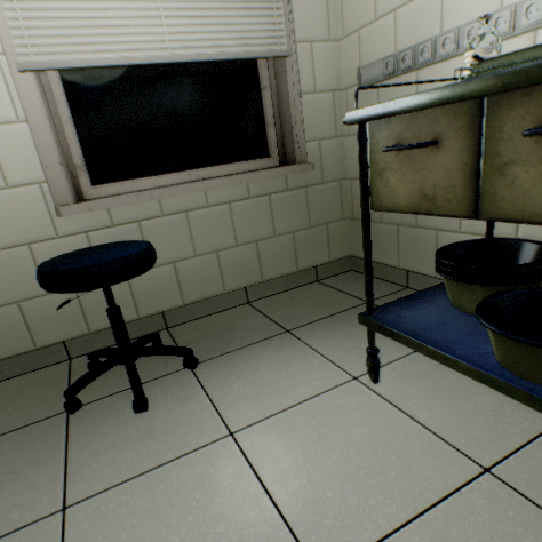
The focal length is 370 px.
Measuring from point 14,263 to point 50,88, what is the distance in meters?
0.80

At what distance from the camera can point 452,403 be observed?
1.17 m

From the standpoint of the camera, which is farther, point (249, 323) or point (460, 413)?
point (249, 323)

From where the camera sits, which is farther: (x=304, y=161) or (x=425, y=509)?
(x=304, y=161)

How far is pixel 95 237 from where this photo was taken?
5.76 feet

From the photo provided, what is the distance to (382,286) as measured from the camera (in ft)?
7.15

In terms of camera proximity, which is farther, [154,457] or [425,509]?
[154,457]

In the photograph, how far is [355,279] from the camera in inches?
92.4

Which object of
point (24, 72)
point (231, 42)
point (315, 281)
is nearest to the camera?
point (24, 72)

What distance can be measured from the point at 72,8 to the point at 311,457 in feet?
6.29

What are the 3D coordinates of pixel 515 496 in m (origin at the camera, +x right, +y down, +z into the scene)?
(0.56, 0.52, 0.85)

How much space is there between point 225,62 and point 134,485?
2.00 m

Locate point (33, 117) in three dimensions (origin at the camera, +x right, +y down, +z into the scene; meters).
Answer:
(-1.01, -0.65, 1.54)

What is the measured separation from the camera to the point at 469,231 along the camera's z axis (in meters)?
1.71

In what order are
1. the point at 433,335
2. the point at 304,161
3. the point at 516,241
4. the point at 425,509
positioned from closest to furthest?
the point at 425,509 < the point at 433,335 < the point at 516,241 < the point at 304,161

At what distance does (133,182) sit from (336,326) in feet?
4.15

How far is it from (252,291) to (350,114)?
4.31 ft

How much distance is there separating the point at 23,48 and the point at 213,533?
1849 mm

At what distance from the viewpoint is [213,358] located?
64.0 inches

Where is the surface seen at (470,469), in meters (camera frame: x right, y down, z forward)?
(0.51, 0.51, 0.93)

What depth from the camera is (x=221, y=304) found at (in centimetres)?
212

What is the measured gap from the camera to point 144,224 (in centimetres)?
185

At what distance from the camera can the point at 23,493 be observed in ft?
3.31
